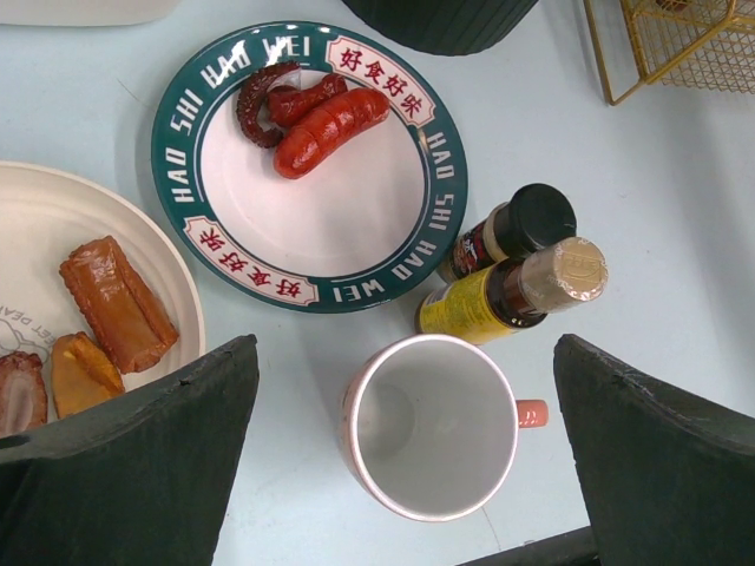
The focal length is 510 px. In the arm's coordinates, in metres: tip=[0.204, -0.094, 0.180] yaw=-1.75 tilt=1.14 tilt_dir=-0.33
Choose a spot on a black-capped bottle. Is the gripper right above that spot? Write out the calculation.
Black-capped bottle: pixel (533, 221)
Going straight down, the gripper lands at: (318, 382)
Gap right in the image ~ 0.094 m
Gap up in the image ~ 0.078 m
Image right, in the arm's axes = (cos(yaw), sin(yaw)) = (cos(-1.75), sin(-1.75)) = (-0.178, -0.984)
Image up, in the arm's axes = (-sin(yaw), cos(yaw)) = (0.984, -0.178)
Move = gap right * image right + gap up * image up = 0.094 * (-0.178, -0.984) + 0.078 * (0.984, -0.178) = (0.060, -0.106) m
Goal = tip + move = (0.204, -0.094) + (0.060, -0.106) = (0.264, -0.200) m
Length of the move = sqrt(0.060**2 + (-0.106)**2) = 0.122 m
Lined up (within 0.02 m)? 0.122 >= 0.02, so no
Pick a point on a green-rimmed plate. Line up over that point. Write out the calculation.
Green-rimmed plate: pixel (325, 242)
Going straight down, the gripper lands at: (318, 382)
Gap right in the image ~ -0.001 m
Gap up in the image ~ 0.088 m
Image right, in the arm's axes = (cos(yaw), sin(yaw)) = (cos(-1.75), sin(-1.75)) = (-0.178, -0.984)
Image up, in the arm's axes = (-sin(yaw), cos(yaw)) = (0.984, -0.178)
Move = gap right * image right + gap up * image up = -0.001 * (-0.178, -0.984) + 0.088 * (0.984, -0.178) = (0.087, -0.015) m
Goal = tip + move = (0.204, -0.094) + (0.087, -0.015) = (0.291, -0.109) m
Length of the move = sqrt(0.087**2 + (-0.015)**2) = 0.088 m
Already lined up (within 0.02 m)? 0.088 >= 0.02, so no
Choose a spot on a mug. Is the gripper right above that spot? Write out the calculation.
Mug: pixel (433, 421)
Going straight down, the gripper lands at: (318, 382)
Gap right in the image ~ 0.063 m
Gap up in the image ~ -0.024 m
Image right, in the arm's axes = (cos(yaw), sin(yaw)) = (cos(-1.75), sin(-1.75)) = (-0.178, -0.984)
Image up, in the arm's axes = (-sin(yaw), cos(yaw)) = (0.984, -0.178)
Move = gap right * image right + gap up * image up = 0.063 * (-0.178, -0.984) + (-0.024) * (0.984, -0.178) = (-0.035, -0.058) m
Goal = tip + move = (0.204, -0.094) + (-0.035, -0.058) = (0.169, -0.152) m
Length of the move = sqrt((-0.035)**2 + (-0.058)**2) = 0.068 m
Lined up (within 0.02 m)? 0.068 >= 0.02, so no
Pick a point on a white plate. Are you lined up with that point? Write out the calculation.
White plate: pixel (1, 217)
Going straight down, the gripper lands at: (318, 382)
Gap right in the image ~ -0.174 m
Gap up in the image ~ 0.082 m
Image right, in the arm's axes = (cos(yaw), sin(yaw)) = (cos(-1.75), sin(-1.75)) = (-0.178, -0.984)
Image up, in the arm's axes = (-sin(yaw), cos(yaw)) = (0.984, -0.178)
Move = gap right * image right + gap up * image up = -0.174 * (-0.178, -0.984) + 0.082 * (0.984, -0.178) = (0.112, 0.157) m
Goal = tip + move = (0.204, -0.094) + (0.112, 0.157) = (0.316, 0.063) m
Length of the move = sqrt(0.112**2 + 0.157**2) = 0.193 m
Lined up (within 0.02 m)? 0.193 >= 0.02, so no
